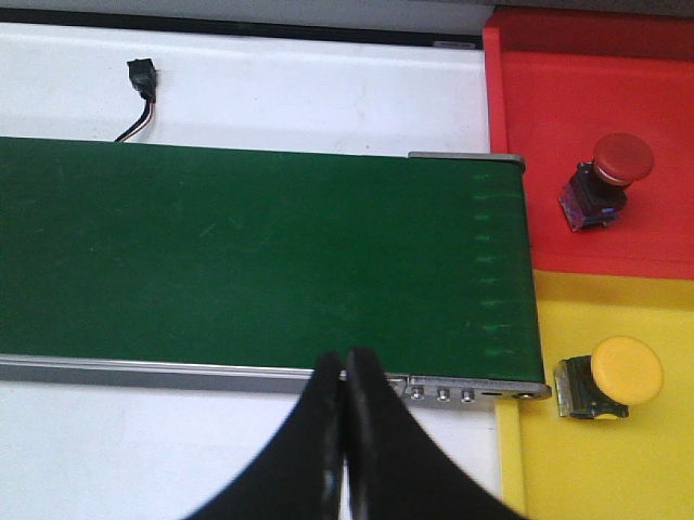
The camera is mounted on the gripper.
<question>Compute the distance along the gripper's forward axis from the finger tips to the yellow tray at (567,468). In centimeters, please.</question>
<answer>About 17.5 cm</answer>
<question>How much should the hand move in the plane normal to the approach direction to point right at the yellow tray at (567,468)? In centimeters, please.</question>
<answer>13.8 cm to the right; 18.1 cm down</answer>
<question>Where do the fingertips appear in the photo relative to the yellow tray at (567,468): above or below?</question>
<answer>Above</answer>
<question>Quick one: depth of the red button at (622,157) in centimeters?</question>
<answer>About 35.6 cm</answer>
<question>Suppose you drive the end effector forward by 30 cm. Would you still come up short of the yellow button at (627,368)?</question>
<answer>No</answer>
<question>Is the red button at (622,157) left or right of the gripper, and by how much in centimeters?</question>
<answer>18.0 cm to the right</answer>
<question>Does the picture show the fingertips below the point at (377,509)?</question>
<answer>No</answer>
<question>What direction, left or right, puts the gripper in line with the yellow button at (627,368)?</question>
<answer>Right</answer>
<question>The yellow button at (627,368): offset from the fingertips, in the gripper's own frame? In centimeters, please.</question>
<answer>15.1 cm to the right; 9.4 cm down; 15.6 cm forward</answer>
